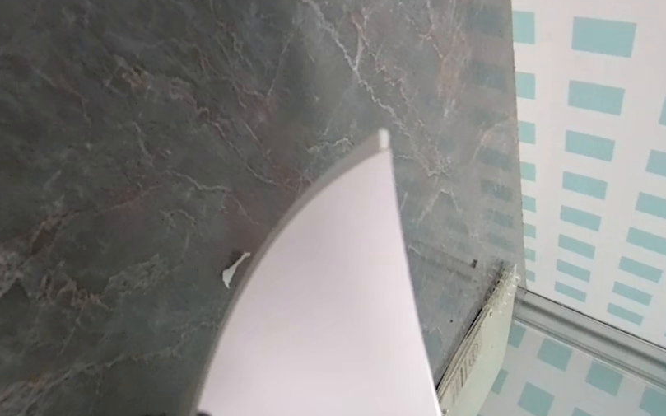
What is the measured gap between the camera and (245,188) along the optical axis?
16.4 centimetres

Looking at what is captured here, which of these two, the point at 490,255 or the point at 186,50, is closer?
the point at 186,50

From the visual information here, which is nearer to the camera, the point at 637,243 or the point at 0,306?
the point at 0,306

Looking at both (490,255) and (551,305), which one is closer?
(490,255)

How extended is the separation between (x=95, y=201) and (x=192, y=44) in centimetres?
4.1

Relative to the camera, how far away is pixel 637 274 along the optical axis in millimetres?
641

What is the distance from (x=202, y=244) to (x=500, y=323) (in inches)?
18.56

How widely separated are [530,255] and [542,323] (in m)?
0.129

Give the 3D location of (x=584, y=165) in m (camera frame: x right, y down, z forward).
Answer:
(0.185, -0.036, 0.515)

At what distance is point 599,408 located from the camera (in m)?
0.775

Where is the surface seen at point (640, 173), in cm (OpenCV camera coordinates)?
(21.2, -2.9, 49.3)

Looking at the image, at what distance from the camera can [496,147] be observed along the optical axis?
0.409 m

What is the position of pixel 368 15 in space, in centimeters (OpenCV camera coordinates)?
(1.1, -6.3, 19.6)

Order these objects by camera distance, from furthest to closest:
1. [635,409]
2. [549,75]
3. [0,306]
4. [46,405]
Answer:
[635,409] → [549,75] → [46,405] → [0,306]

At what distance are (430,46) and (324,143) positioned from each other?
8.4cm

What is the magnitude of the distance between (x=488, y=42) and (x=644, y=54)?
11.5 cm

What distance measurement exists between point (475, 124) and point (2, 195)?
0.296 metres

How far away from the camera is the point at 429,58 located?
0.258 m

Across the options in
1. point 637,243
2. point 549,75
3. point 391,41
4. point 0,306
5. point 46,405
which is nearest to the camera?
point 0,306

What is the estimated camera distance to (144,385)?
152 mm

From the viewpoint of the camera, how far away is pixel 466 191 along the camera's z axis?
14.87 inches

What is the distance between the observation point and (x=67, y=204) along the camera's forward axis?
0.106m

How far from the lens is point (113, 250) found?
12.3 centimetres
